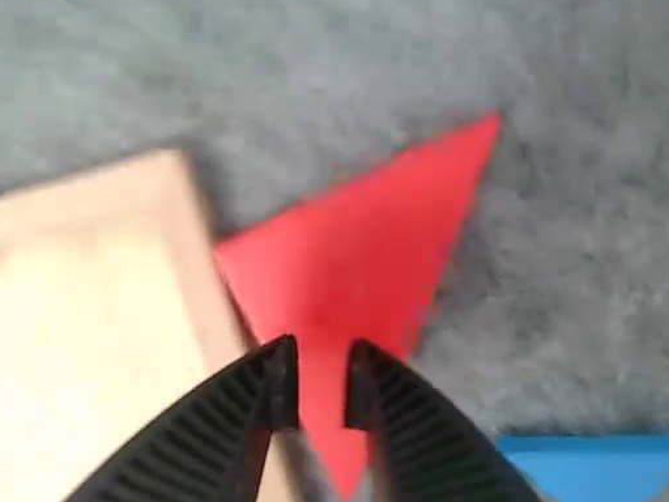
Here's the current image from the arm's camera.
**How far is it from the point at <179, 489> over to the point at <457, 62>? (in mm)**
102

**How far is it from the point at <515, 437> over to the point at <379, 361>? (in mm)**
51

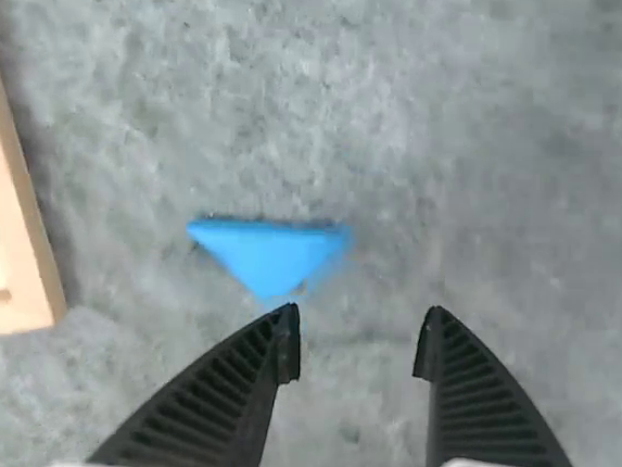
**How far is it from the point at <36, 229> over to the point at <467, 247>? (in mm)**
128

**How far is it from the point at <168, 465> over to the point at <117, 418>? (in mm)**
98

